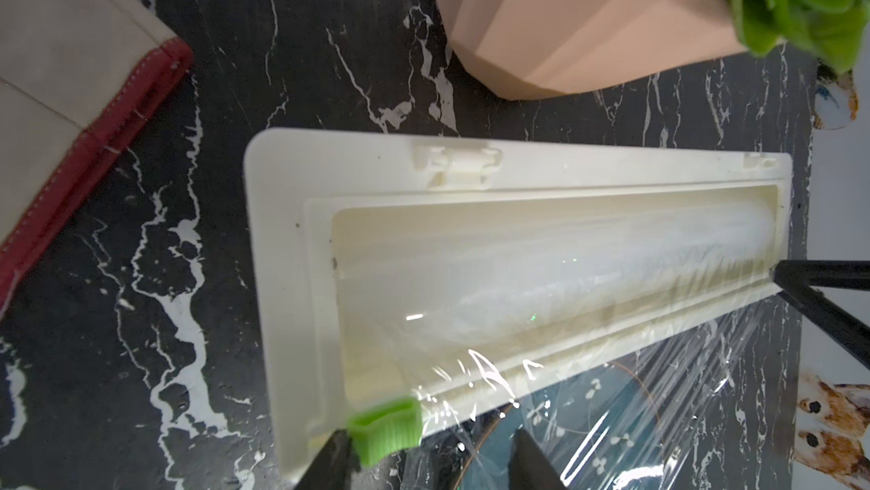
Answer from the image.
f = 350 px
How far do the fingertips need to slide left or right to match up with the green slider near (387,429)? The lateral move that lines the hand up with the green slider near (387,429) is 1.3 cm to the left.
